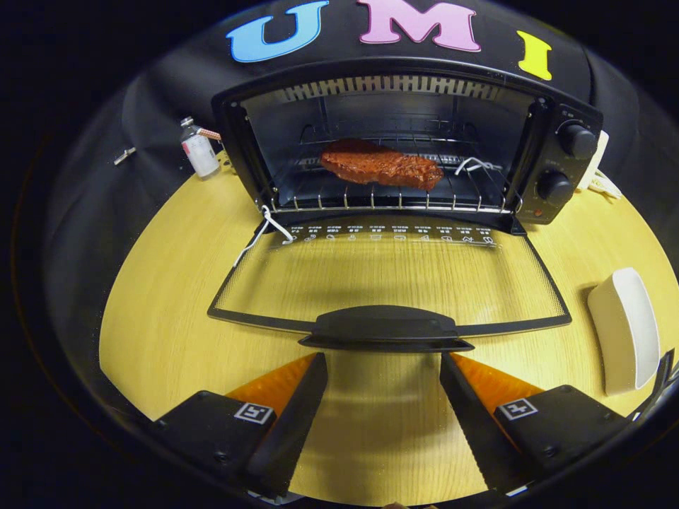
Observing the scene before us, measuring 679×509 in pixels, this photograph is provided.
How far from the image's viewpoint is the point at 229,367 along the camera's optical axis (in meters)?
0.175

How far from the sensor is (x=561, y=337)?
0.402ft

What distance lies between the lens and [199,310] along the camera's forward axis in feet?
0.730

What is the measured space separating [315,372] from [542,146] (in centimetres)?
25.1

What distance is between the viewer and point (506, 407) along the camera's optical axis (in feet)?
0.170

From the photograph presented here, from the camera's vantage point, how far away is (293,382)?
0.106 meters

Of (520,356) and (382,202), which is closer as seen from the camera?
(520,356)

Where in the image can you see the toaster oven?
(408, 141)

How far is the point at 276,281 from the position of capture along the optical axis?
22.5 cm

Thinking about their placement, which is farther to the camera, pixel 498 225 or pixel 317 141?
pixel 317 141

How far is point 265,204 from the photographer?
22.7 cm

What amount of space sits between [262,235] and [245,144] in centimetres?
12.9

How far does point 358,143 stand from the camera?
7.17 inches

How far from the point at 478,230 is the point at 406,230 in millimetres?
82

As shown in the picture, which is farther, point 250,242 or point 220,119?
point 250,242

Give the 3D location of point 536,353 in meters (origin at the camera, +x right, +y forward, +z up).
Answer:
(0.161, 0.124, -0.097)

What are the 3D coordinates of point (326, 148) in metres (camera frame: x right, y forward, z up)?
(-0.015, 0.182, 0.105)

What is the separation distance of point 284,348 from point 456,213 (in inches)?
8.27
